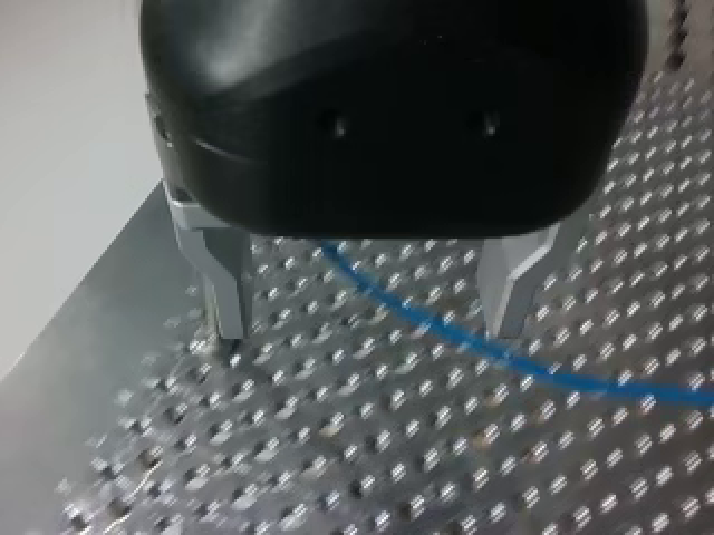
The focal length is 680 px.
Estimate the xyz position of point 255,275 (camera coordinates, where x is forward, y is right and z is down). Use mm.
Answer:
(318, -48, 4)

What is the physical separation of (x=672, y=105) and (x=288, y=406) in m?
0.315

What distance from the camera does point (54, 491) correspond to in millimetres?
244

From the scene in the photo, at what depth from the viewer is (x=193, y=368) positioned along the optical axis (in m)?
0.284

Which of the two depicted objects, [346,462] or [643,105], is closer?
[346,462]

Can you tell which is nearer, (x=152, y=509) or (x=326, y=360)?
(x=152, y=509)

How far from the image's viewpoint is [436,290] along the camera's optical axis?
324mm

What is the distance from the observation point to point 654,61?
0.464 m

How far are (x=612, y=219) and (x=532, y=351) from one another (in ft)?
0.335

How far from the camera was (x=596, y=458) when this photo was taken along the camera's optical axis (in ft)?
0.916

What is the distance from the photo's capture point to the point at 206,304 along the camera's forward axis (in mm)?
302

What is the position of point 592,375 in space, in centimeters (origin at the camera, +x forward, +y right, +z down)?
(30.3, 10.3, 4.8)

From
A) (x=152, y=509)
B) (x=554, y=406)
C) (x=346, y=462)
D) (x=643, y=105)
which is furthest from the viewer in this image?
(x=643, y=105)

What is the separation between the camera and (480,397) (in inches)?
11.43

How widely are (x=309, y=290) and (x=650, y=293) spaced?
0.543ft

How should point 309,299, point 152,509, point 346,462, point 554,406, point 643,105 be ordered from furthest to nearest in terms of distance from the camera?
point 643,105 > point 309,299 > point 554,406 > point 346,462 > point 152,509

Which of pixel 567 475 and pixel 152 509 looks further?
pixel 567 475

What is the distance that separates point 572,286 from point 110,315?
0.217 metres

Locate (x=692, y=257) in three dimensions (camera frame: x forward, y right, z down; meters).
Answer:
(0.355, 0.170, -0.005)

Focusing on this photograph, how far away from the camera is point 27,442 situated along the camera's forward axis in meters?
0.255

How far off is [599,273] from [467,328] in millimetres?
79

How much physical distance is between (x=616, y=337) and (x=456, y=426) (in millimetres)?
93

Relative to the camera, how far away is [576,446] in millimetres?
281
